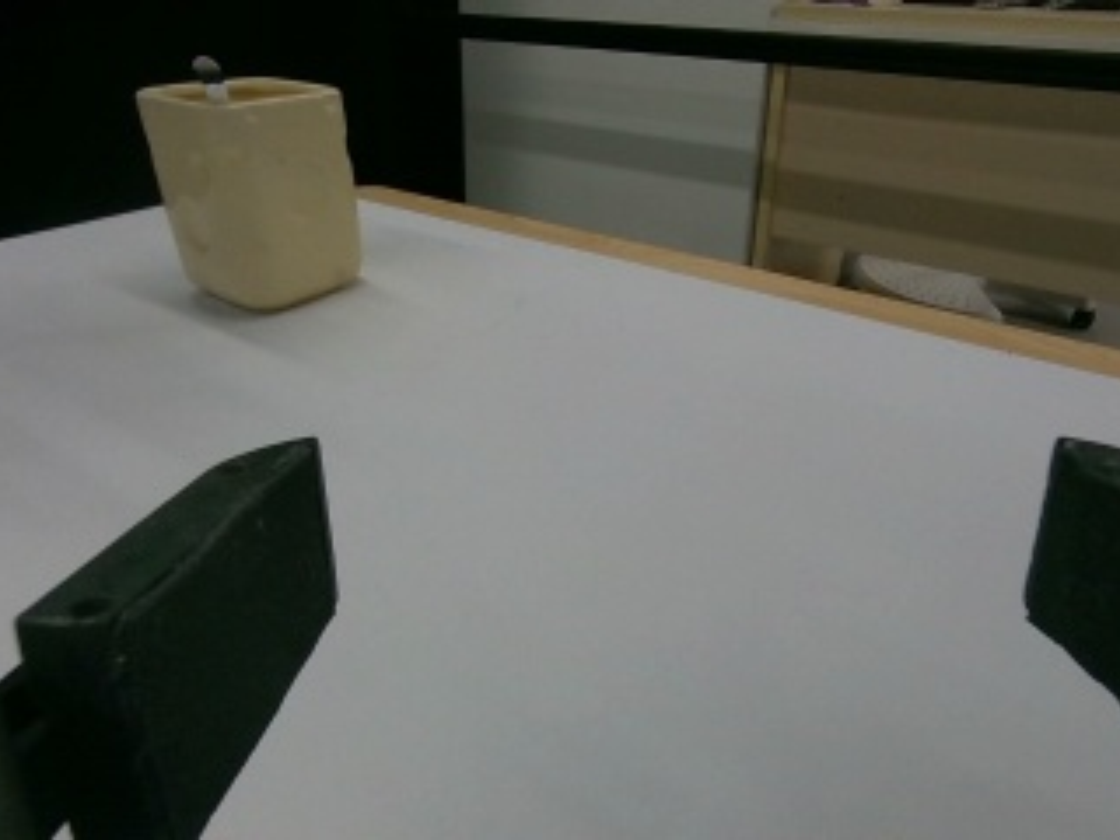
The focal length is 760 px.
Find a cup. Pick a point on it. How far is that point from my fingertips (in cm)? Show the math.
Where the fingertips would meet: at (671, 463), depth ≈ 11.2 cm
Cup: at (253, 190), depth ≈ 38.2 cm
Ahead = object depth - fingertip depth = 38.2 - 11.2 = 27.0 cm
Right of the fingertips ≈ -18.9 cm
Down from the fingertips ≈ -12.2 cm
Straight-line distance = √(ahead² + right² + down²) = √(27.0² + (-18.9)² + (-12.2)²) = 35.1 cm
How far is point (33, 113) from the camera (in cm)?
88.8
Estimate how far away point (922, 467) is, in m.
0.297
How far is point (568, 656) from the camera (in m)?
0.212
